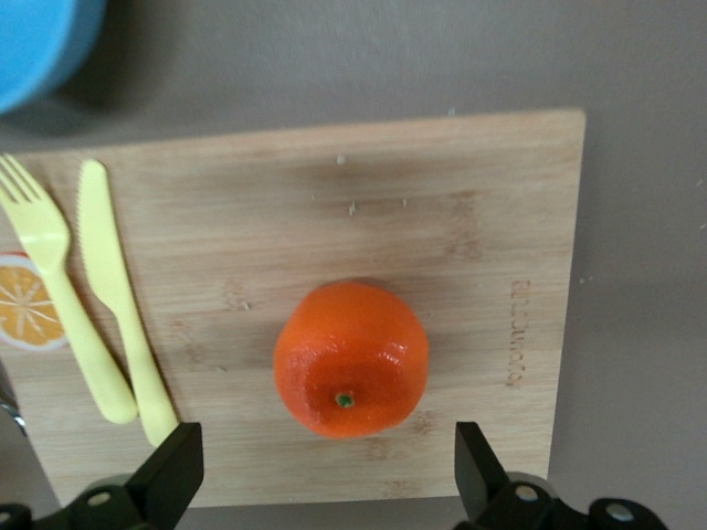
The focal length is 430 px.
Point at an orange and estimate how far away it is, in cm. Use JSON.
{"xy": [351, 347], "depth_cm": 18.1}
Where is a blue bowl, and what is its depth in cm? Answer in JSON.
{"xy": [40, 66], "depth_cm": 15.0}
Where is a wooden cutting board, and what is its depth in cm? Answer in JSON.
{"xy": [450, 210], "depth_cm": 21.2}
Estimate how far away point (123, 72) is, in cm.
20.1
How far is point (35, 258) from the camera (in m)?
0.21
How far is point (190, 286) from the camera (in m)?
0.23
